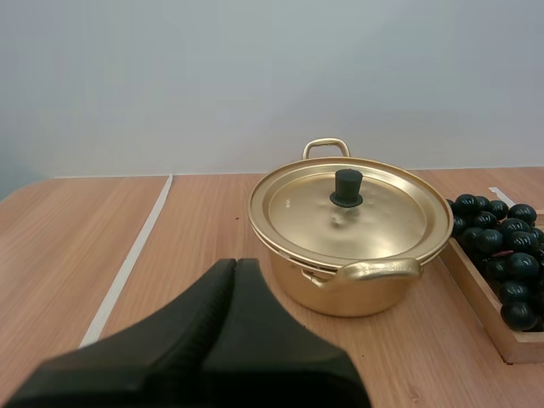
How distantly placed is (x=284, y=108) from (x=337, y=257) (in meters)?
0.279

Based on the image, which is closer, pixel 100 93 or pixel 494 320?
pixel 494 320

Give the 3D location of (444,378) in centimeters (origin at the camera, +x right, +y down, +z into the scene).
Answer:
(11.6, 12.2, 22.7)

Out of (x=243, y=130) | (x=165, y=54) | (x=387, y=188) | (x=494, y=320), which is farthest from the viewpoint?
(x=243, y=130)

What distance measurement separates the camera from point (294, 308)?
0.281 metres

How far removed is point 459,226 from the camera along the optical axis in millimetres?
310

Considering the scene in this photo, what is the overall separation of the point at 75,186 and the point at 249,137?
0.866ft

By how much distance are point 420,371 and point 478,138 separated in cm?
37.2

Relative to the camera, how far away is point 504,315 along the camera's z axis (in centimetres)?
23.4

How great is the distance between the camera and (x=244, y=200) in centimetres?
43.4

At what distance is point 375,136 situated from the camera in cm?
47.0

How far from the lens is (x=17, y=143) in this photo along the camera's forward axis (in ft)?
1.542

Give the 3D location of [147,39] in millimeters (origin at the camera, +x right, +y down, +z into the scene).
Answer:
(-158, -198, 397)

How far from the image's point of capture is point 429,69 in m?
0.420

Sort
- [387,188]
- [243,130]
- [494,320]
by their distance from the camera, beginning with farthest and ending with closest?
1. [243,130]
2. [387,188]
3. [494,320]

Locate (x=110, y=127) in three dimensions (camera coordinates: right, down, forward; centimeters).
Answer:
(-23.3, -10.6, 45.7)

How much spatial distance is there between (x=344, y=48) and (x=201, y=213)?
0.269 meters

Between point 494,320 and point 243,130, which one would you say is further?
point 243,130

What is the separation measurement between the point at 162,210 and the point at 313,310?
0.782 feet

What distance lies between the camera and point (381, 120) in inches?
17.97

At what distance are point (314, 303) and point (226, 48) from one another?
1.043 ft

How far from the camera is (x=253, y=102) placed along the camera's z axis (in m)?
0.440

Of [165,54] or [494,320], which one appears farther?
[165,54]
